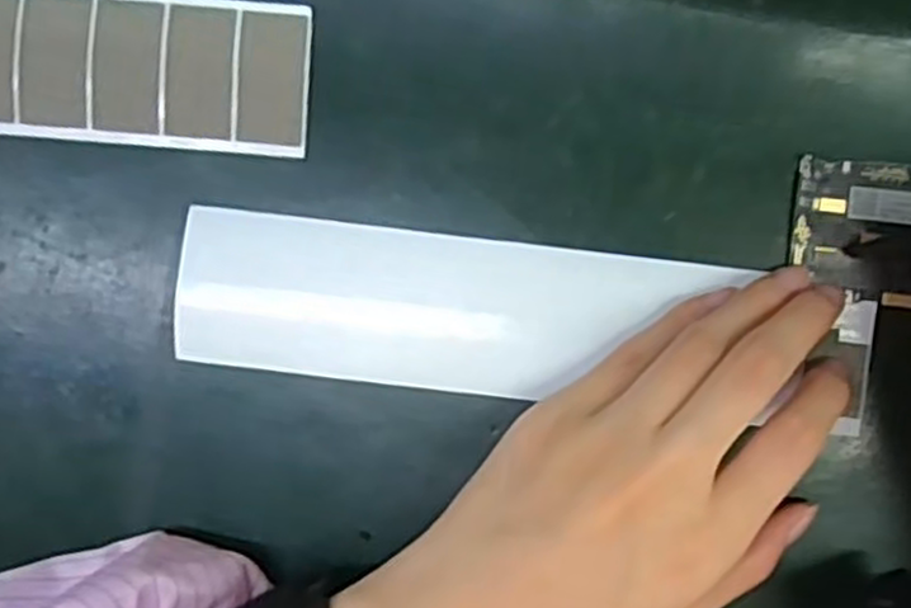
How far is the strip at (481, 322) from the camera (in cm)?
28.8
